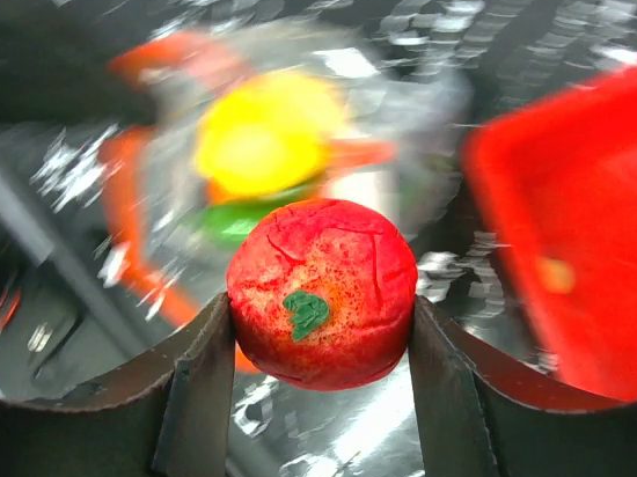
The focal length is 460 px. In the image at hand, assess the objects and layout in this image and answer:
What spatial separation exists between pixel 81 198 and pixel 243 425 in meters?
0.248

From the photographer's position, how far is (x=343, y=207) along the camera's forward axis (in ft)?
0.453

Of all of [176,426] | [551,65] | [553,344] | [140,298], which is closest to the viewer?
[176,426]

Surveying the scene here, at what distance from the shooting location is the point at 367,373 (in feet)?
0.426

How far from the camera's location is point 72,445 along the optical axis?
4.9cm

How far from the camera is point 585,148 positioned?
30.2 centimetres

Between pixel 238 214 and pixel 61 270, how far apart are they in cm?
23.3

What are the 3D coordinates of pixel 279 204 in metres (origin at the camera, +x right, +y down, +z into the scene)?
(-0.023, -0.020, 0.268)

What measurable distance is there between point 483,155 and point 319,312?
0.560ft

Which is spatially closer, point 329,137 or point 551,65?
point 329,137

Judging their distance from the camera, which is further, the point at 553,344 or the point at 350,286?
the point at 553,344

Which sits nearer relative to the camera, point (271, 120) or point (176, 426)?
point (176, 426)

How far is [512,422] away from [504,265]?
27.3cm

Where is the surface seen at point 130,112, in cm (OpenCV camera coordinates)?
(-6.9, -4.6, 16.7)

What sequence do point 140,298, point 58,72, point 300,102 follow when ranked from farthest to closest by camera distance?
point 140,298 → point 300,102 → point 58,72

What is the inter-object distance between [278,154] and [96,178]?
0.234 meters

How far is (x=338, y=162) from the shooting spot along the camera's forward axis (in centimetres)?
26.4

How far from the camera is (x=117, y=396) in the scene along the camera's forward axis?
70 millimetres

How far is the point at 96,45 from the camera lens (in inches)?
6.00

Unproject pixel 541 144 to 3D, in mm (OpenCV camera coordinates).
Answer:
(136, -57, 272)

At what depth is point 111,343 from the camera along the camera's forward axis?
1.275 feet

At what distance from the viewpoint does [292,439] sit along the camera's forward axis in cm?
33.9

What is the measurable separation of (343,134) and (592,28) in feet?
0.686
